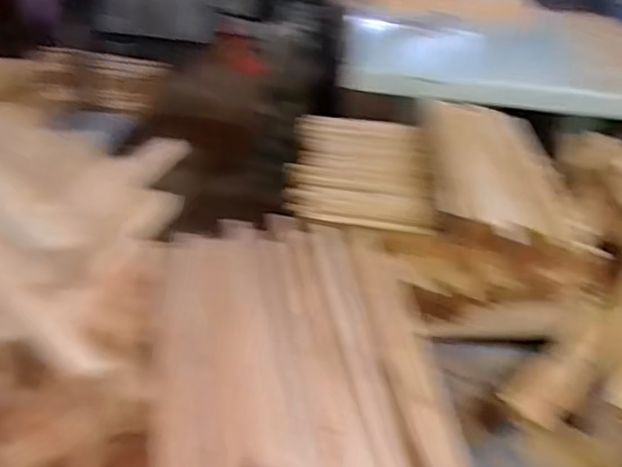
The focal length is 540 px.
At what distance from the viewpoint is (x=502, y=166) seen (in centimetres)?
106.0

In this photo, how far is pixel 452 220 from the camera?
90.6cm

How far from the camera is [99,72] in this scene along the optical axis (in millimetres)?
2049

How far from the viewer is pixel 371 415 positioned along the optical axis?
0.612 m

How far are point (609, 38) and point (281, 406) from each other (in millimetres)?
1695

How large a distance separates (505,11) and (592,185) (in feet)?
3.047

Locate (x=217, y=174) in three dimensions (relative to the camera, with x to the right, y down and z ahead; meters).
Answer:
(-0.424, -0.269, 2.424)

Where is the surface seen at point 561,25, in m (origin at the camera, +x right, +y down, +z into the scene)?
(0.830, -0.688, 1.776)

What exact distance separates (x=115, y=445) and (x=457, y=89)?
1158 mm

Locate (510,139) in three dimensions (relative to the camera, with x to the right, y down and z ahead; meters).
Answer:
(0.436, -0.205, 1.171)

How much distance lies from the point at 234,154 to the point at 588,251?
179.4 cm

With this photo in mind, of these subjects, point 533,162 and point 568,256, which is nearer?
point 568,256

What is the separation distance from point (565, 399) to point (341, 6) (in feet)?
5.708

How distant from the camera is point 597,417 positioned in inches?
31.69

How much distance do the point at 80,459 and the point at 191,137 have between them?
1896 mm

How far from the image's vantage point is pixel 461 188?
0.971m

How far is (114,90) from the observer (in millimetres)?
2124

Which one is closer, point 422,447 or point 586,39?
point 422,447

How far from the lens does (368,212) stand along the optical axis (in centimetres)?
93.7

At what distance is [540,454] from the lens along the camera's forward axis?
0.741 metres

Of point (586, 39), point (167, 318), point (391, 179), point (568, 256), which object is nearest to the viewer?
point (167, 318)

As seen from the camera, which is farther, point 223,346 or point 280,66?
point 280,66

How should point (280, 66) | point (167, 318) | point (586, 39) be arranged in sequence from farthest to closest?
point (280, 66) → point (586, 39) → point (167, 318)
